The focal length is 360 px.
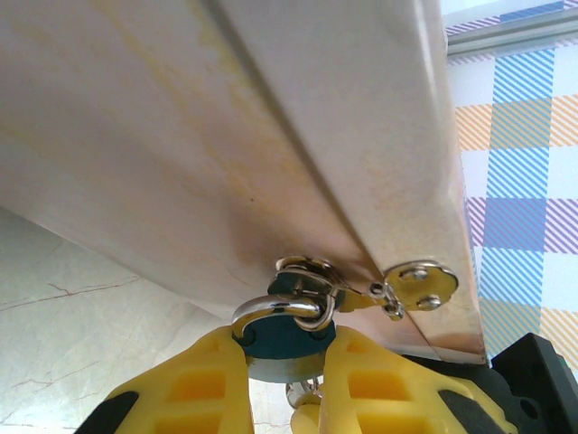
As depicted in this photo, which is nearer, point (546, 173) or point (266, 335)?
point (266, 335)

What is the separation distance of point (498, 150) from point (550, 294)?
256mm

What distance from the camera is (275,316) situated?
82mm

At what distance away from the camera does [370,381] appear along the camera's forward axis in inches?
2.77

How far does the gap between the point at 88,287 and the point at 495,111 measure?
2.380 ft

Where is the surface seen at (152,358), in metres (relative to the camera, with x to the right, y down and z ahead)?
(-0.055, 0.059, 0.147)

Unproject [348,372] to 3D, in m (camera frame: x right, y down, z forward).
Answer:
(0.013, 0.030, 0.069)

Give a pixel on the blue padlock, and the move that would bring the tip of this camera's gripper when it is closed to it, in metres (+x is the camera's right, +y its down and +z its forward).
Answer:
[282,336], offset (-0.001, -0.008, -0.010)

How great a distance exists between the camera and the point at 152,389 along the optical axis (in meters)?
0.063

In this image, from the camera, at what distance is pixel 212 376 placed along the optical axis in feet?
0.230

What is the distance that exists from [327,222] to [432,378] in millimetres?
36

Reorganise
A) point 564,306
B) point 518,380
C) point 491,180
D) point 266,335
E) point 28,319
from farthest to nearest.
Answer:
point 491,180
point 564,306
point 518,380
point 28,319
point 266,335

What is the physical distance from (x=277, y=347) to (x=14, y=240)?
0.085 meters

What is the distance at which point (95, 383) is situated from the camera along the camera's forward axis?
12.7 centimetres

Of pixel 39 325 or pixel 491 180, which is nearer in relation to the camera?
pixel 39 325

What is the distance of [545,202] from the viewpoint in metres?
0.581

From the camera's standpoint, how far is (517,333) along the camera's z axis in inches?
22.48

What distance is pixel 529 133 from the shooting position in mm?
609
